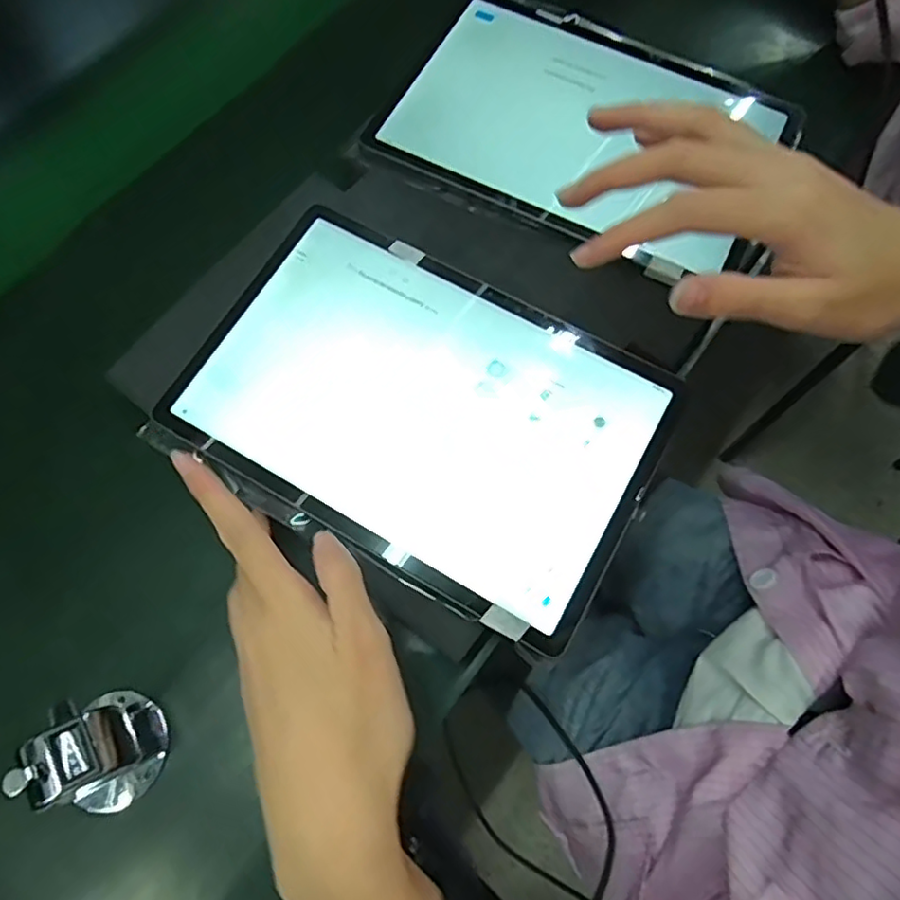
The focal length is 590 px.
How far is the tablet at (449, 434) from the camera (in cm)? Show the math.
Edge pixels: (219, 327), (625, 529)
Physical size ≈ 25.0 cm
Size in pixels = √((625 − 219)² + (529 − 327)²) = 453 px
Distance = focal length × physical size ÷ size in pixels = 590 × 25.0 ÷ 453 = 32.6 cm
